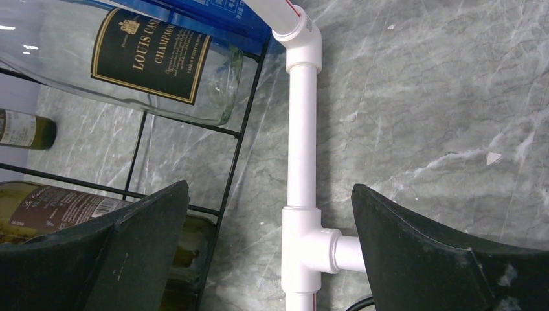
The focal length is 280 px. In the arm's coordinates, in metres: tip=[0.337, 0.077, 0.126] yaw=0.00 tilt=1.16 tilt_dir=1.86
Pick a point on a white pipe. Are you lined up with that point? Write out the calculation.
White pipe: at (301, 161)
Spot straight below the gripper: (346, 198)
Offset right in the image: about -0.028 m
Offset up in the image: about 0.030 m
Image right, in the arm's axes = (cos(yaw), sin(yaw)) = (cos(0.00), sin(0.00)) = (1.000, 0.000)
Image up, in the arm's axes = (-sin(yaw), cos(yaw)) = (0.000, 1.000)
Move = offset right * image right + offset up * image up = -0.028 * (1.000, 0.000) + 0.030 * (0.000, 1.000) = (-0.028, 0.030) m
New position = tip + move = (0.337, 0.077) + (-0.028, 0.030) = (0.309, 0.107) m
Length of the move = sqrt((-0.028)^2 + 0.030^2) = 0.041 m
Lined up (within 0.02 m)? 0.041 >= 0.02, so no
